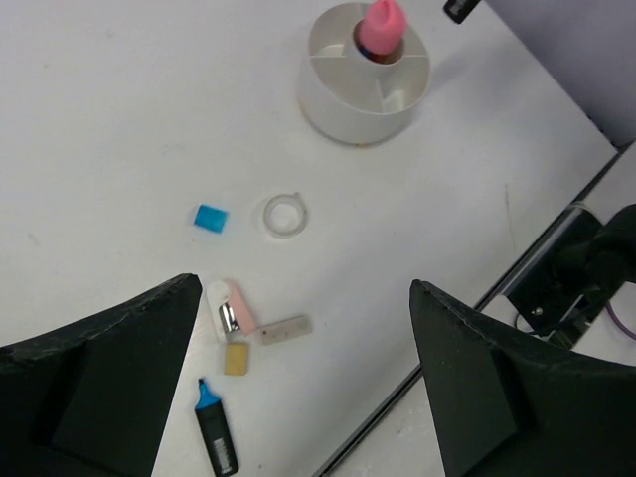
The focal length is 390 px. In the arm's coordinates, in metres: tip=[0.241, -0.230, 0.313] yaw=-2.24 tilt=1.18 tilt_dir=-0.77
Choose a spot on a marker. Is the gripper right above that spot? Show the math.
Marker: at (211, 416)
Going straight down, the gripper lands at: (252, 330)
Offset right in the picture: about -0.036 m
Offset up in the picture: about -0.086 m
Picture right, in the arm's axes = (cos(yaw), sin(yaw)) = (cos(-2.24), sin(-2.24)) = (-0.620, -0.784)
Picture up, in the arm's axes = (-sin(yaw), cos(yaw)) = (0.784, -0.620)
Move = offset right * picture right + offset up * picture up = -0.036 * (-0.620, -0.784) + (-0.086) * (0.784, -0.620) = (-0.045, 0.082) m
Target = tip + move = (0.241, -0.230) + (-0.045, 0.082) = (0.196, -0.148) m
Distance to move = sqrt((-0.045)^2 + 0.082^2) = 0.094 m
Lined up (within 0.02 m)? 0.094 >= 0.02, so no
